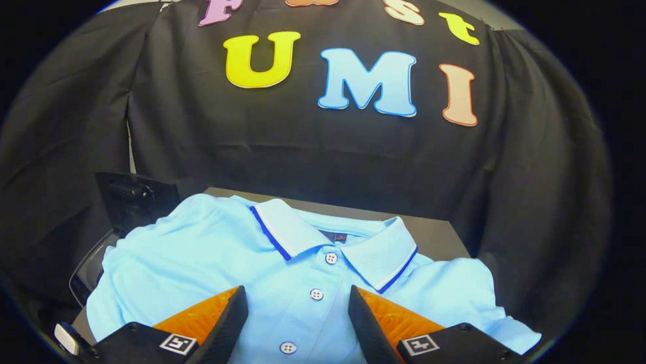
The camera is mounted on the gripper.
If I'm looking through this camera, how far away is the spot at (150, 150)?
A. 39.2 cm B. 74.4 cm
B
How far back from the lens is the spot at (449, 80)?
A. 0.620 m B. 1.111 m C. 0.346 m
A
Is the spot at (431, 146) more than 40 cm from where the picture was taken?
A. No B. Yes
B
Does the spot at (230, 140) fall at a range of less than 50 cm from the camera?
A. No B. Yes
A
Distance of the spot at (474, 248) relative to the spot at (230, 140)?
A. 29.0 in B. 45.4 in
B
